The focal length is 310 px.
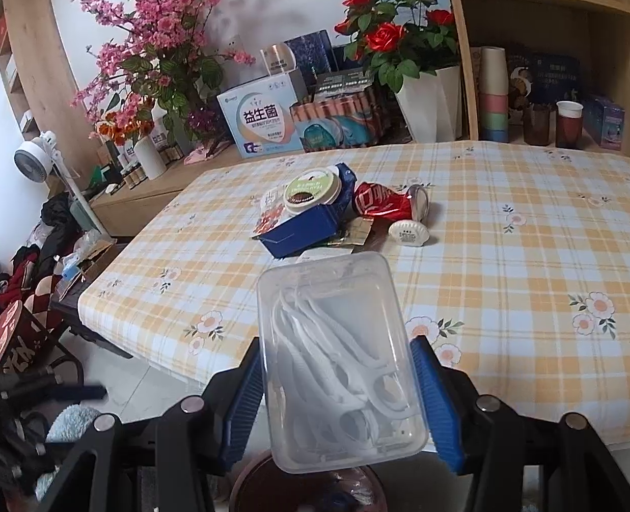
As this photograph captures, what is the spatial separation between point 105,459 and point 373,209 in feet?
1.347

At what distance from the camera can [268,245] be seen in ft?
1.471

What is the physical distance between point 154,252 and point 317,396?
0.625 metres

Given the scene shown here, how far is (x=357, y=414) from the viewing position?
0.094 m

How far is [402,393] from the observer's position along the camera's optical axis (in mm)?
98

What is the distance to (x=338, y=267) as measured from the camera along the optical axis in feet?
0.406

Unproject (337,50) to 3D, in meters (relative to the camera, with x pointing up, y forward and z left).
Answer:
(0.622, 0.799, -0.056)

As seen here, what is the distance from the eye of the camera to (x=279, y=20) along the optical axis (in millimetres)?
873

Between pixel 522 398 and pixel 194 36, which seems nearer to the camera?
pixel 522 398

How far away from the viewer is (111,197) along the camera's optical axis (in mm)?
1418

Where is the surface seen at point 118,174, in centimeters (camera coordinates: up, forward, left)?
(49.7, 158.6, 119.7)

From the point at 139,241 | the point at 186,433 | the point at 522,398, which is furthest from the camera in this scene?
the point at 139,241

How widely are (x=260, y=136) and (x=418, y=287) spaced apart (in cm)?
75.6

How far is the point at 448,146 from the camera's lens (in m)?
0.595

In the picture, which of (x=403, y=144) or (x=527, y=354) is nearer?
(x=527, y=354)

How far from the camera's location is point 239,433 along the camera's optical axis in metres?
0.078

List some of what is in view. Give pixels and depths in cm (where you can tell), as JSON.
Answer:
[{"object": "pink blossom arrangement", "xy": [157, 37], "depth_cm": 78.2}, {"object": "table", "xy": [544, 267], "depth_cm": 29.9}, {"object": "white-and-blue carton", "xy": [262, 120], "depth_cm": 86.7}, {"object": "small white fan", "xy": [34, 157]}, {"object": "white vase", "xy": [429, 102], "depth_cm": 58.9}, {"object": "low wooden sideboard", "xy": [146, 195], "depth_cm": 118.6}]
